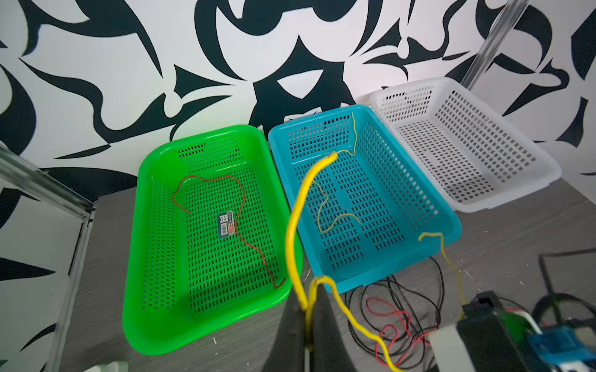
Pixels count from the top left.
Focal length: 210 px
pixel (x=200, y=127) distance from lens: 496 millimetres
further back: pixel (x=110, y=188) or pixel (x=409, y=276): Pixel (x=110, y=188)
farthest of pixel (x=370, y=292) and pixel (x=129, y=156): Pixel (x=129, y=156)
3D distance between pixel (x=110, y=188) and pixel (x=409, y=276): 716 millimetres
dist pixel (x=200, y=127) to pixel (x=229, y=172): 121 millimetres
depth at pixel (x=229, y=172): 536 millimetres
distance camera to pixel (x=75, y=295): 388 millimetres
3D distance between pixel (x=129, y=156) and pixel (x=75, y=295): 270 millimetres
